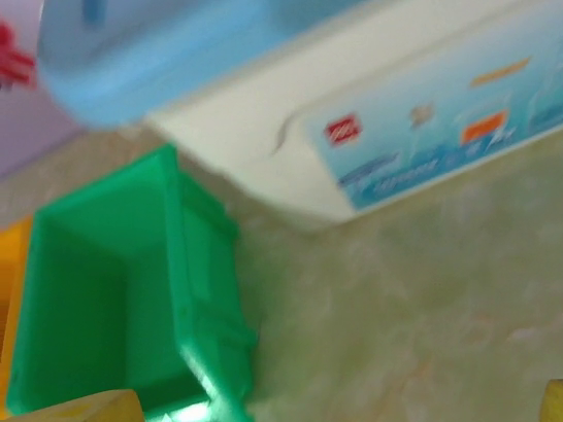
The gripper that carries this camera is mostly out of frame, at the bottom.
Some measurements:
In the plane normal to the approach direction, the tool must move to align with the white box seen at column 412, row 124 by 3.8 centimetres to the right and 4.4 centimetres up.
The left-right offset of the green bin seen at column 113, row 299 with respect to the end effector is 17.2 centimetres to the left.
The green bin is at a depth of 31.1 centimetres.
